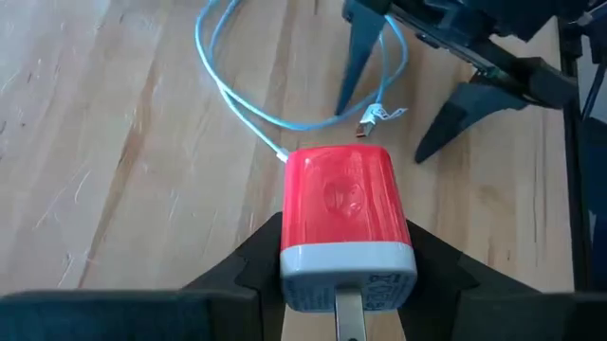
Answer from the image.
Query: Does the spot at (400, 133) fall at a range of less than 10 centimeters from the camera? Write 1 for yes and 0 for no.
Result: 0
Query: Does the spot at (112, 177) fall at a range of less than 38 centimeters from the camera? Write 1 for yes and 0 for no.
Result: 1
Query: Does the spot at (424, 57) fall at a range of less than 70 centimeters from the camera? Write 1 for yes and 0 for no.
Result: 1
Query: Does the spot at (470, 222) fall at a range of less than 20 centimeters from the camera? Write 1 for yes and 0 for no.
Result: 0
